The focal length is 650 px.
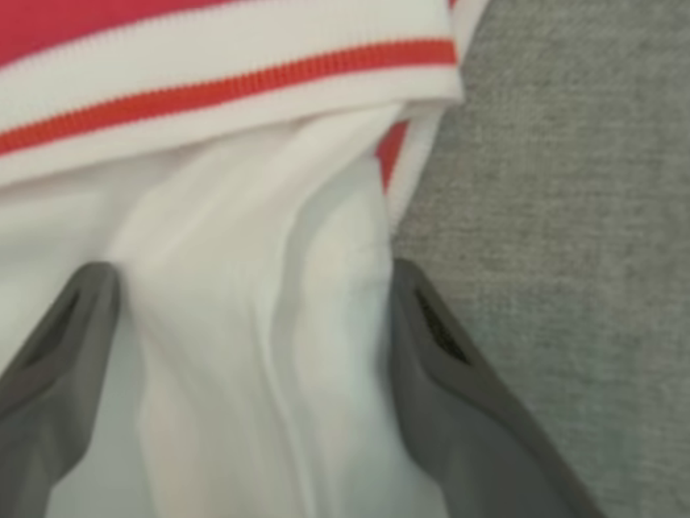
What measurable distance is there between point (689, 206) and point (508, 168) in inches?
0.93

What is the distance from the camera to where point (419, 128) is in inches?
3.76

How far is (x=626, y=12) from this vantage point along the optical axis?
9.9 cm

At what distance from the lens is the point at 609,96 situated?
0.10 m

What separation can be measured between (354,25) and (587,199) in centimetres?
4.0

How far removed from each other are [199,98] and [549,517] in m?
0.06

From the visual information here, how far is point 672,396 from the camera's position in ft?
0.32

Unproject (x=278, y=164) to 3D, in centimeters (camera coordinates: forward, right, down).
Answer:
(9.0, -0.9, -1.3)

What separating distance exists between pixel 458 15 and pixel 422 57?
1.4 cm

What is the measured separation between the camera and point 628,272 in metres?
0.10

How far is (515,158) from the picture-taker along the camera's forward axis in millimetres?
98

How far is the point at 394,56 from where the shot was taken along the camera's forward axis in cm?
8.7

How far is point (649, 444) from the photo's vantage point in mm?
96

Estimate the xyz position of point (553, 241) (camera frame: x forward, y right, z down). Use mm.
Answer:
(97, 28, -3)

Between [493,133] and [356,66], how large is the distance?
0.02 m

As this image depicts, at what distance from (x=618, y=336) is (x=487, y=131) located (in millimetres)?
33

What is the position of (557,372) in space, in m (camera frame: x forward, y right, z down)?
(0.097, 0.029, 0.015)

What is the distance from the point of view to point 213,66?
0.09 m
